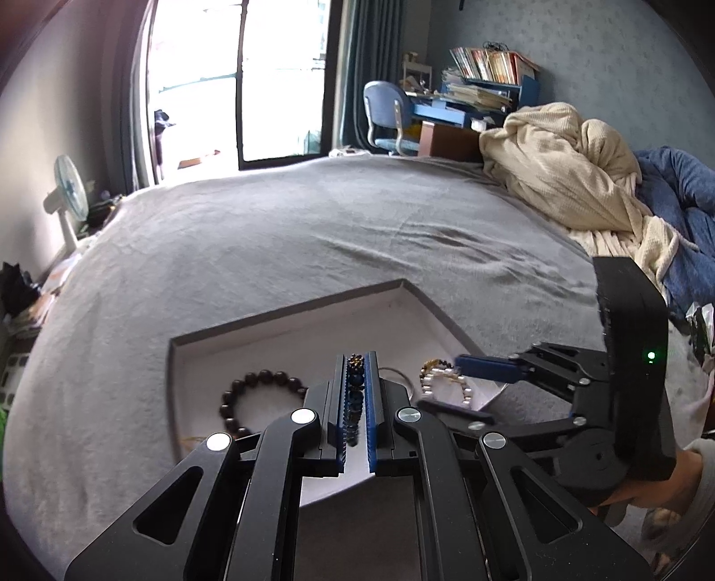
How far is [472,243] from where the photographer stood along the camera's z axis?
1.757 ft

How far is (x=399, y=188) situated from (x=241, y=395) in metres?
0.706

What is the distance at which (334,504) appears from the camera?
0.549ft

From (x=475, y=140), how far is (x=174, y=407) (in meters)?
1.388

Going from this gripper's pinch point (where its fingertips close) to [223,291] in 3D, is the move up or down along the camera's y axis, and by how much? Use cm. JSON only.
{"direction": "up", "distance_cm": 4.1}

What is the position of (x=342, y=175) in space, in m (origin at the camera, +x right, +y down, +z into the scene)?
(-0.050, -0.380, 0.813)

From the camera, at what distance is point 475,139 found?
105.1cm

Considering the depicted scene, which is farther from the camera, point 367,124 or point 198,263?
point 367,124

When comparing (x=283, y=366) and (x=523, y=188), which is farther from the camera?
(x=523, y=188)

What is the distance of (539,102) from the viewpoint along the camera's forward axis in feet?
3.469

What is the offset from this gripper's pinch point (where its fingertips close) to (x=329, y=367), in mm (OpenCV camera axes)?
(-29, 39, 145)

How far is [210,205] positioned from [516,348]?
69.6 centimetres

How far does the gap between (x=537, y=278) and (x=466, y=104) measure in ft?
3.630

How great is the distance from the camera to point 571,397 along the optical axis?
13.4 cm

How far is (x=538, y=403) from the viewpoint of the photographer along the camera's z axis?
0.247 m

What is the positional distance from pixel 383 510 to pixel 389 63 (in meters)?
2.583

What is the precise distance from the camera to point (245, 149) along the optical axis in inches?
85.45

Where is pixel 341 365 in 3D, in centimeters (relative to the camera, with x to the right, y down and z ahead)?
(-0.7, 2.8, 10.9)

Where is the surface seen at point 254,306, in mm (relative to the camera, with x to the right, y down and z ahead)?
(-133, 15, 336)

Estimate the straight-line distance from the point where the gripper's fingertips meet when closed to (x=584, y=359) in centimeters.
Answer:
16.7

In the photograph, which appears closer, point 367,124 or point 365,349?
point 365,349

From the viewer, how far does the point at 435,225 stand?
0.575 m

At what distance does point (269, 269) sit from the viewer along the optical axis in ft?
1.316

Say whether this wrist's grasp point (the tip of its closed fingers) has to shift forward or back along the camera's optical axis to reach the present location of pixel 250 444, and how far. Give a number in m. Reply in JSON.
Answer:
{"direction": "back", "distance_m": 0.059}

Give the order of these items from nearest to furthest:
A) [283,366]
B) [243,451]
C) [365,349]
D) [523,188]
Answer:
[243,451], [283,366], [365,349], [523,188]

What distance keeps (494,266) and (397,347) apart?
0.291m

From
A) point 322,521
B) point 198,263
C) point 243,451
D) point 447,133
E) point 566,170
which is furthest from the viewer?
point 447,133
